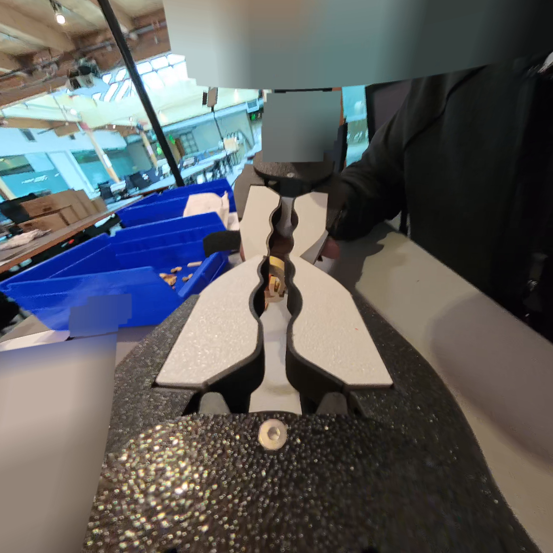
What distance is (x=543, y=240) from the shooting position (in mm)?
180

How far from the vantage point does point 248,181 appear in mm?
199

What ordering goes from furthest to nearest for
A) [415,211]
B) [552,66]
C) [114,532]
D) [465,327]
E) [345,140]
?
1. [345,140]
2. [415,211]
3. [465,327]
4. [552,66]
5. [114,532]

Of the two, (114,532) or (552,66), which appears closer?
(114,532)

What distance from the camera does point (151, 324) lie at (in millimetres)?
344

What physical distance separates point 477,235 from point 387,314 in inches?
4.81

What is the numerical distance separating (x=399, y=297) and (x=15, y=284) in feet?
1.70

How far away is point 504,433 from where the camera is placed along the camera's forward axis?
6.03 inches

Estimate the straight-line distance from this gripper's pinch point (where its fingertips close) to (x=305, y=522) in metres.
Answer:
0.12

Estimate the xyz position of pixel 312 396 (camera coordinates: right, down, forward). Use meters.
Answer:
(0.011, 0.037, 0.071)

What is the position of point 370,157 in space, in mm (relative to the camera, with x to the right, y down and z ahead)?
(158, -201, 391)

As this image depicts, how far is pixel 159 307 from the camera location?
1.032 ft

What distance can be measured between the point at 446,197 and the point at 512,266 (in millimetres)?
103

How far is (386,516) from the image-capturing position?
0.04 metres

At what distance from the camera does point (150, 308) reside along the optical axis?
1.046 feet

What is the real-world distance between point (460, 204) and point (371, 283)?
13.0cm

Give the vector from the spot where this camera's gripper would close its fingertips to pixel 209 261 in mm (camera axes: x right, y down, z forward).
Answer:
(-108, -13, 235)

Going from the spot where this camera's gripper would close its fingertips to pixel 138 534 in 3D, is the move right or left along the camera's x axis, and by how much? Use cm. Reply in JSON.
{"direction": "left", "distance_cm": 2.1}

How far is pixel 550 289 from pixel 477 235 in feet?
0.26

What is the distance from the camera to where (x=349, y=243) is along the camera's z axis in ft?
1.39

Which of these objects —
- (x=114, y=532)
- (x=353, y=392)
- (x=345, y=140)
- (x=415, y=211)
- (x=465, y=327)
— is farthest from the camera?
(x=345, y=140)

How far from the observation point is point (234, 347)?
0.239ft

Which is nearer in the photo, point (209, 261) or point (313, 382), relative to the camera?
point (313, 382)

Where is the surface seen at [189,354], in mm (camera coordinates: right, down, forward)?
(-26, 24, 70)

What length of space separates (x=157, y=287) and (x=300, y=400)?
212 millimetres

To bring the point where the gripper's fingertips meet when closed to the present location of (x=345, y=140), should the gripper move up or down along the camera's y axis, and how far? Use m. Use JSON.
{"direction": "up", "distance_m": 0.511}

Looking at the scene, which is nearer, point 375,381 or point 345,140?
point 375,381
